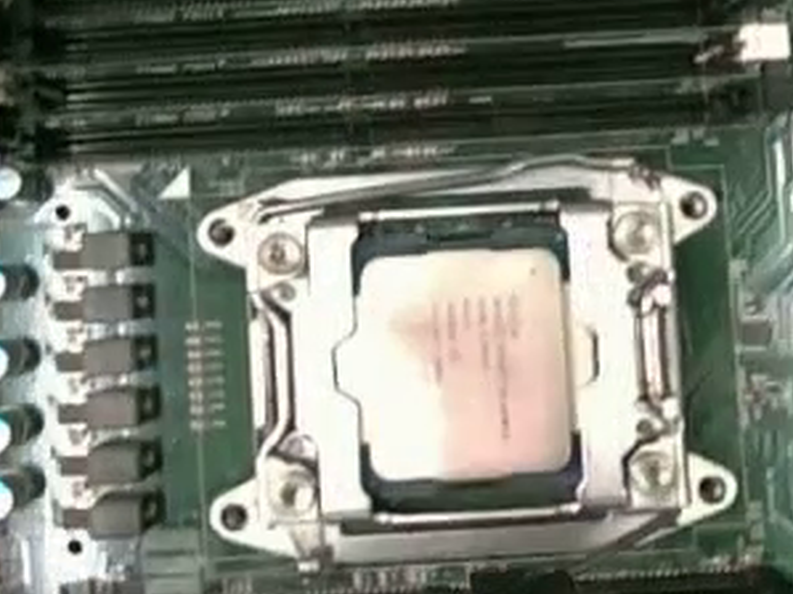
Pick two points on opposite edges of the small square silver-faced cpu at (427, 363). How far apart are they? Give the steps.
Physical size ≈ 8.2 cm
Opposite edges: (252, 374), (676, 349)
Size in pixels = √((676 − 252)² + (374 − 349)²) = 425 px
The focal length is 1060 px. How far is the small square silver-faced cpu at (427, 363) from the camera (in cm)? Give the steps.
Distance from the camera = focal length × physical size ÷ size in pixels = 1060 × 8.2 ÷ 425 = 20.5 cm
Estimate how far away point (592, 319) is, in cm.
20.2
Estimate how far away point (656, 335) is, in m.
0.20
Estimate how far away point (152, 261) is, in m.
0.21
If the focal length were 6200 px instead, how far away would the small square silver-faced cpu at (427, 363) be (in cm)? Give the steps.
Distance from the camera = focal length × physical size ÷ size in pixels = 6200 × 8.2 ÷ 425 = 119.6 cm
